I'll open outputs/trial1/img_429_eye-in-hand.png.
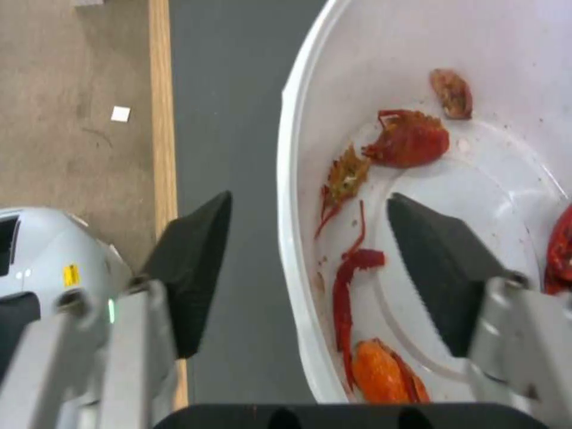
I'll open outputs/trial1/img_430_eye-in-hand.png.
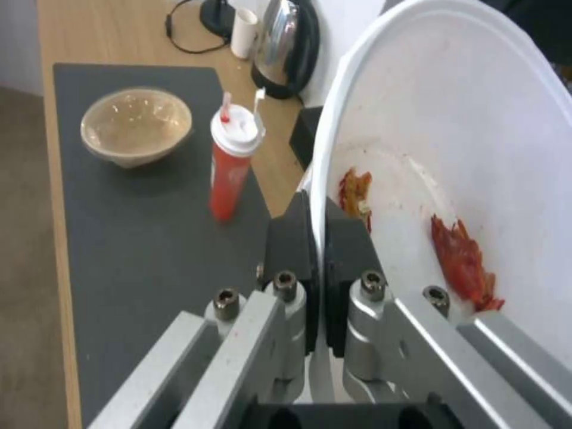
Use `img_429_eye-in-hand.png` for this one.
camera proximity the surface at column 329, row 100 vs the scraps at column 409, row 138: The surface at column 329, row 100
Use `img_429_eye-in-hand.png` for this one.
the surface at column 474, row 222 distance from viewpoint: 20.1 cm
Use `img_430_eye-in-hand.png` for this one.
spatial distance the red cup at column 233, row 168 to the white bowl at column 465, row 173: 39.8 cm
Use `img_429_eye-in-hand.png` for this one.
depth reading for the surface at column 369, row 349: 16.4 cm
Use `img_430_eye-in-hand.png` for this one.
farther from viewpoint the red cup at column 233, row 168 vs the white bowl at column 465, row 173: The red cup
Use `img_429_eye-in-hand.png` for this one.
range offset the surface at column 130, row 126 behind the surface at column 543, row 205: 89.1 cm
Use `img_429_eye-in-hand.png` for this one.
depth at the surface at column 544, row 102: 19.1 cm
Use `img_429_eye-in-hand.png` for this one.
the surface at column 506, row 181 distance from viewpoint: 20.7 cm
